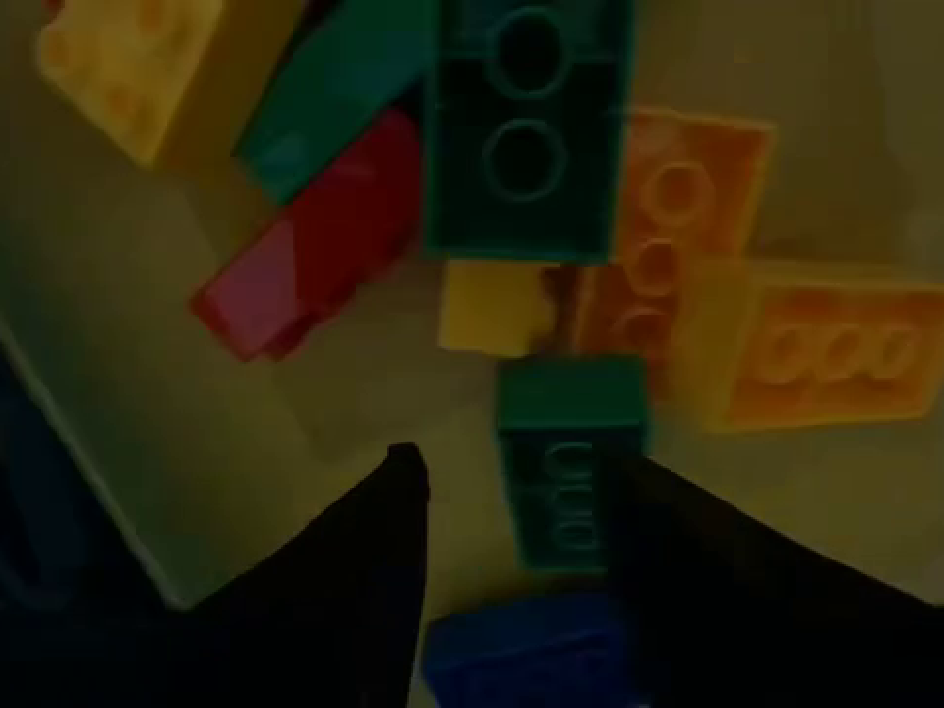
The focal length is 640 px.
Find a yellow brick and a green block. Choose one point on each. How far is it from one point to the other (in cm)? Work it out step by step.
Yellow brick: pixel (815, 345), depth ≈ 12.8 cm
Green block: pixel (360, 58), depth ≈ 11.8 cm
Difference in the image plane ≈ 10.5 cm
Depth difference = 12.8 - 11.8 = 1.0 cm
Total distance = √(difference in the image plane² + depth difference²) = √(10.5² + 1.0²) = 10.5 cm
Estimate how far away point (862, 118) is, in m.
0.14
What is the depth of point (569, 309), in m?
0.14
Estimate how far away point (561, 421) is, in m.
0.13
